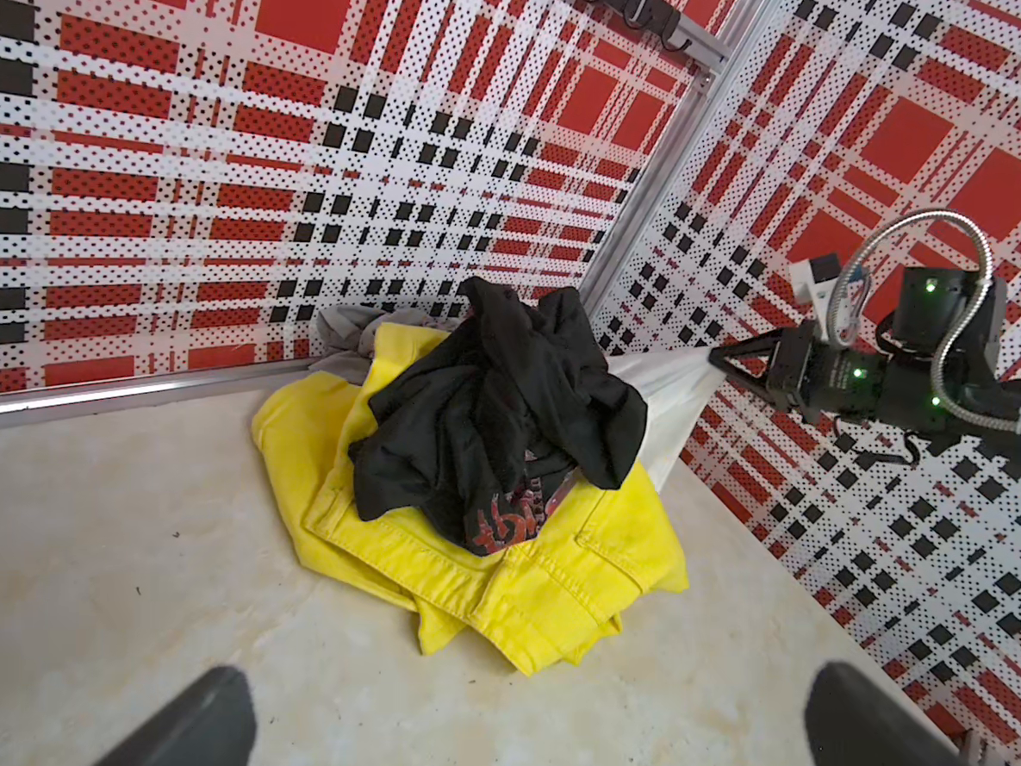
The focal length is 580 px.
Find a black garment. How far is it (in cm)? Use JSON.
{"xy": [508, 407], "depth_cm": 47.9}
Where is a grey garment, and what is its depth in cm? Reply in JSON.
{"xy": [347, 325], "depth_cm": 69.2}
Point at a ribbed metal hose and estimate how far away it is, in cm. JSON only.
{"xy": [961, 221], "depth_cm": 48.7}
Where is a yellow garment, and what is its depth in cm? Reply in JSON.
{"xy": [543, 598], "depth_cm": 48.1}
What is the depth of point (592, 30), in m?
0.637
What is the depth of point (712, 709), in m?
0.554
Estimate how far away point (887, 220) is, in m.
0.708
